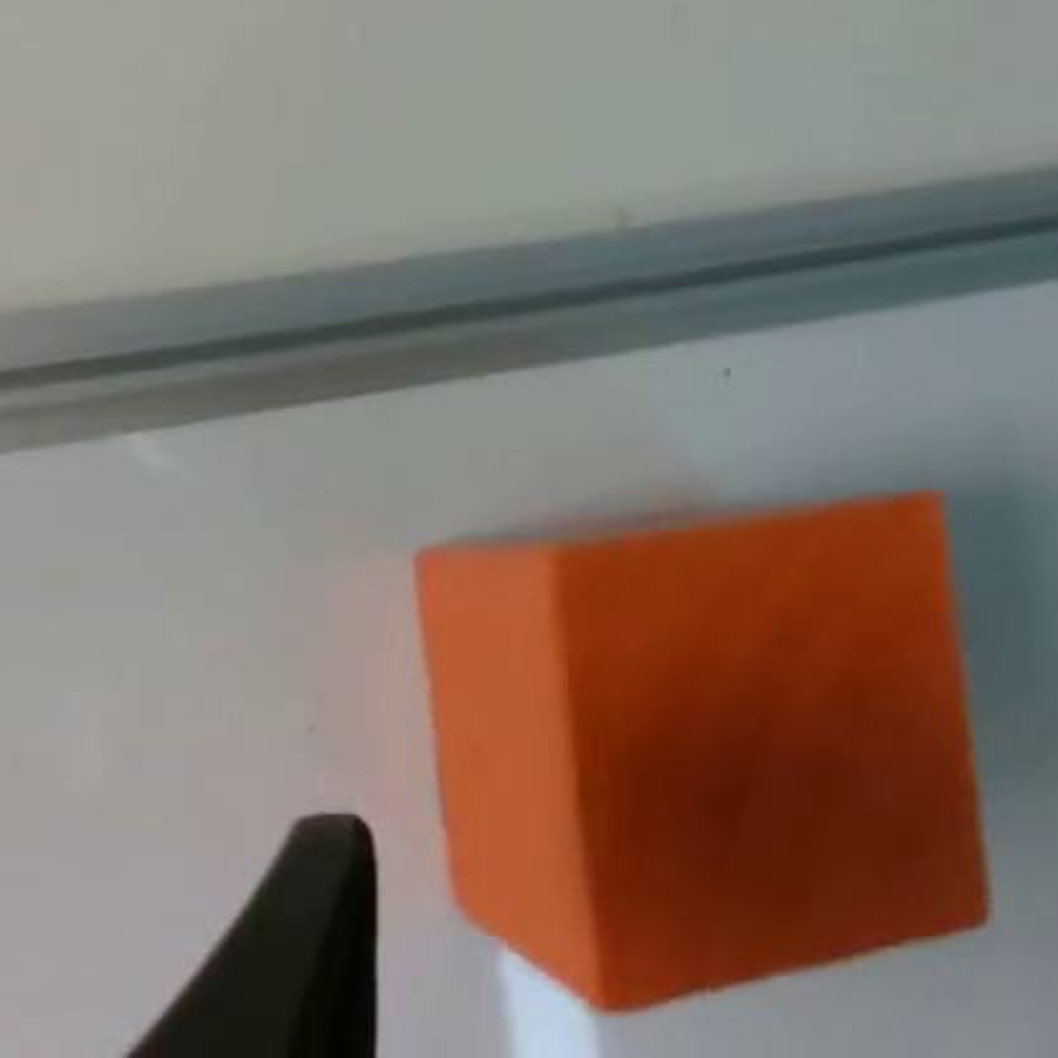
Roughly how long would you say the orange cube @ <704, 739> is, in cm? Maybe 7.1 centimetres.
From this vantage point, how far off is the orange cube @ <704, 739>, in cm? Close to 17.1 centimetres.
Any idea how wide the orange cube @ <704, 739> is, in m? The orange cube @ <704, 739>: about 0.050 metres.
